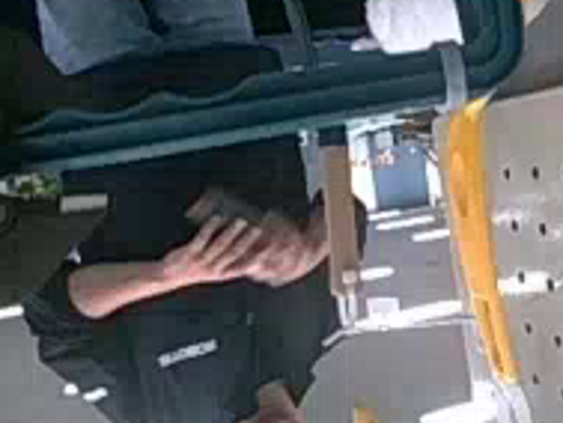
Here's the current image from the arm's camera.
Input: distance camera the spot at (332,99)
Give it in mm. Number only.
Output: 127
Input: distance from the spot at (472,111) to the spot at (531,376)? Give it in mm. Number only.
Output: 212
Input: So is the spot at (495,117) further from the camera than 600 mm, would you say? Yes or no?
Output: No.
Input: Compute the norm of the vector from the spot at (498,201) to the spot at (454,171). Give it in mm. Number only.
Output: 153
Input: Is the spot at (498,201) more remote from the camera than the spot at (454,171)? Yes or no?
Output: Yes.
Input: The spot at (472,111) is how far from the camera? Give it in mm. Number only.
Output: 199
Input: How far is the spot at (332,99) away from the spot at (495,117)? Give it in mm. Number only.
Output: 242
